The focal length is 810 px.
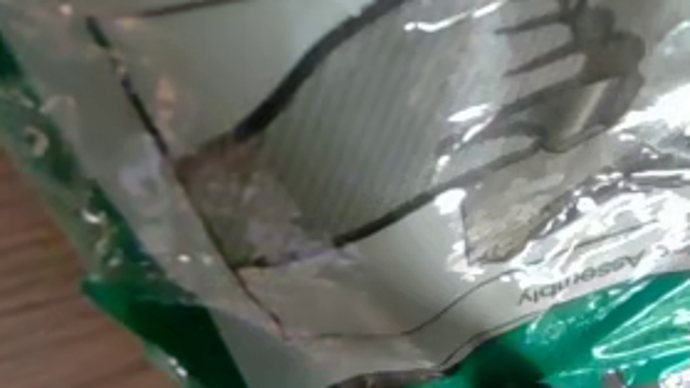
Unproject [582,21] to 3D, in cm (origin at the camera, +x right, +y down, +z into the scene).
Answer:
(2.0, -1.4, 6.4)

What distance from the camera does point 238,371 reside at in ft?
0.27

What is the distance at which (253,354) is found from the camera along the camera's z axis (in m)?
0.08

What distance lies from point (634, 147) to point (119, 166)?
4.4 centimetres

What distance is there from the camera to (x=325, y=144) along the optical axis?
2.63 inches

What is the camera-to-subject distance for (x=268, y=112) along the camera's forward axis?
0.07m

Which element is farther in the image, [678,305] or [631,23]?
[678,305]

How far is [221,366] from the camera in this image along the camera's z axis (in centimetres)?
8.1

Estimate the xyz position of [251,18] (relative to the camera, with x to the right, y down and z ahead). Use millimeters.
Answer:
(-7, -13, 60)

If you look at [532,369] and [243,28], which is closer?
[243,28]

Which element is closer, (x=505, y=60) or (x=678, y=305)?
(x=505, y=60)

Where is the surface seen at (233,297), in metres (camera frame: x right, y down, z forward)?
(-0.009, 0.009, 0.076)

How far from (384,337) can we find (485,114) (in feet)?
0.09

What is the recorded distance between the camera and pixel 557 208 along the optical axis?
7.5 centimetres

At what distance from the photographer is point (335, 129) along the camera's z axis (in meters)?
0.07

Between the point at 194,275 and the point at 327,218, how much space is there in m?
0.01

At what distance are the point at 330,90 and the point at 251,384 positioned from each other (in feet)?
0.11

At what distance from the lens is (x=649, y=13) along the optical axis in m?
0.06

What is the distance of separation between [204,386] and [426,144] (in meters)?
0.03

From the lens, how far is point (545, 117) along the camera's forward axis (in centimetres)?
6.8
